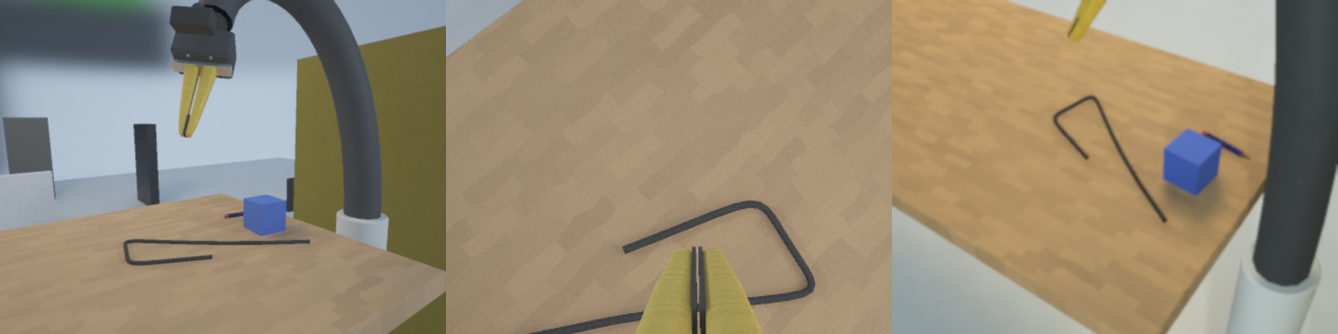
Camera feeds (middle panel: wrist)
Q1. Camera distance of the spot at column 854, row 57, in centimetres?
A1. Approximately 34 centimetres

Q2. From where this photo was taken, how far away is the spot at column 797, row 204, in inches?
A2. Approximately 12 inches

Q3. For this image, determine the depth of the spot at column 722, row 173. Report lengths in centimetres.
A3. Approximately 32 centimetres

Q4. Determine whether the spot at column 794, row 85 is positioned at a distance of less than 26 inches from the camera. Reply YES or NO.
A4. YES

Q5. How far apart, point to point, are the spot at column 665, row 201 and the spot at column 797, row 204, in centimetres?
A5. Approximately 11 centimetres

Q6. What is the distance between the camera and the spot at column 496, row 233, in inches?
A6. Approximately 12 inches

